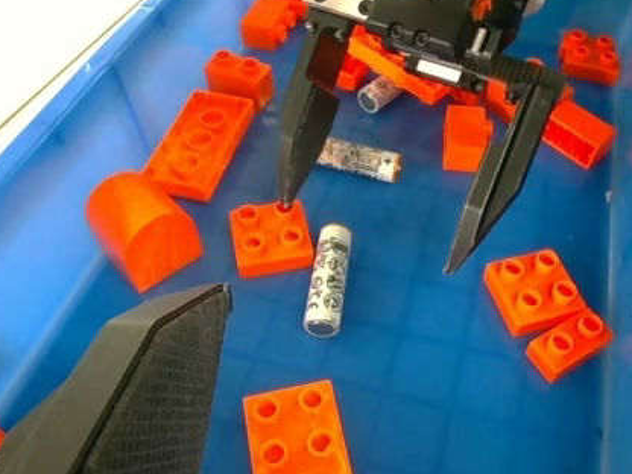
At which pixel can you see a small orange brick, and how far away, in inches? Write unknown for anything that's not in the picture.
<269, 236>, 10 inches
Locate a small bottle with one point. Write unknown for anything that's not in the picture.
unknown
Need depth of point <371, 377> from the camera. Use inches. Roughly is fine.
Point <371, 377> sits about 8 inches away.
